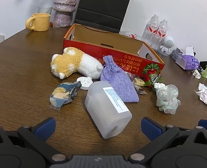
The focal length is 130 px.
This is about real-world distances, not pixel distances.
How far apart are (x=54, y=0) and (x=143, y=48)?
1.764 feet

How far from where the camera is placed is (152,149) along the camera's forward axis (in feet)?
0.218

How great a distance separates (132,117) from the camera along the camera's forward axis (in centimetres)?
28.0

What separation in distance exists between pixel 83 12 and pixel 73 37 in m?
0.195

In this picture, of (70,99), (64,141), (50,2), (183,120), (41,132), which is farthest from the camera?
(50,2)

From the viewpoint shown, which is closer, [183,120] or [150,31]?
[183,120]

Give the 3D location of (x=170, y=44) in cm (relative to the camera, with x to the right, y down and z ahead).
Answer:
(43.5, -25.7, 77.3)

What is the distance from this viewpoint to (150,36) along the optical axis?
78.6 centimetres

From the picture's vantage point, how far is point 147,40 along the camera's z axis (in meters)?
0.736

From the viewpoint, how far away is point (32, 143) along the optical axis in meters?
0.067

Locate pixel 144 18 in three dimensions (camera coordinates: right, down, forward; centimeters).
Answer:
(26.7, -41.4, 75.7)

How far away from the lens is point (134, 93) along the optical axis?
1.086 ft

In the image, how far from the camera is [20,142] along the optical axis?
3.03 inches

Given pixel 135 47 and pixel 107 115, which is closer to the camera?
pixel 107 115

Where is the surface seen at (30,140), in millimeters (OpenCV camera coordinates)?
(-45, 35, 71)

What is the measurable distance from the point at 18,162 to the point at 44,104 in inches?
8.26

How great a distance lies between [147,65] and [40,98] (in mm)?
324

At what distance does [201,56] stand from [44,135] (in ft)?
3.909

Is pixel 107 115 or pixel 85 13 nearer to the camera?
pixel 107 115

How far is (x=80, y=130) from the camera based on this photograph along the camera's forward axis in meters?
0.221

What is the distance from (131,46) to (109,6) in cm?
25.6

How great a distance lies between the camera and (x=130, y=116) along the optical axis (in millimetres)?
198

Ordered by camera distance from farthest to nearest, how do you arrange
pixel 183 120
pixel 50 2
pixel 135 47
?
pixel 50 2, pixel 135 47, pixel 183 120
